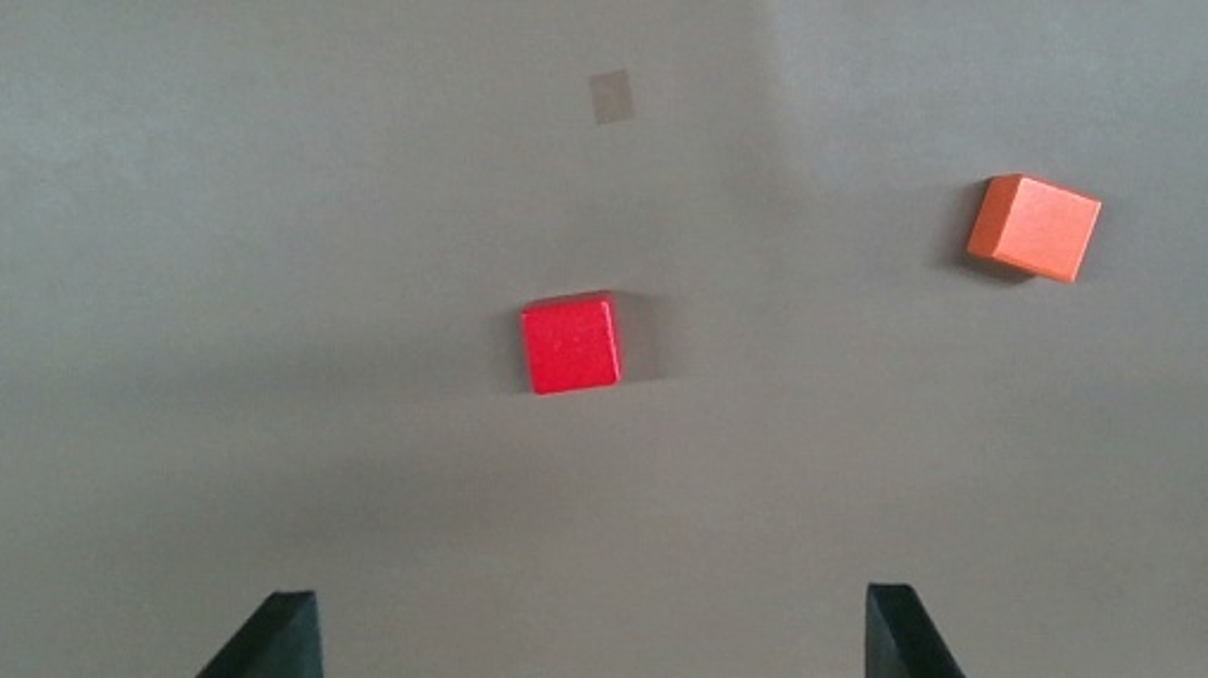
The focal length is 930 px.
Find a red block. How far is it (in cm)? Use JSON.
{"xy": [571, 329], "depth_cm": 51.9}
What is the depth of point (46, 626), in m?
0.575
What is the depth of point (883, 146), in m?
0.554
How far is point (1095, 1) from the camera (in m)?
0.548
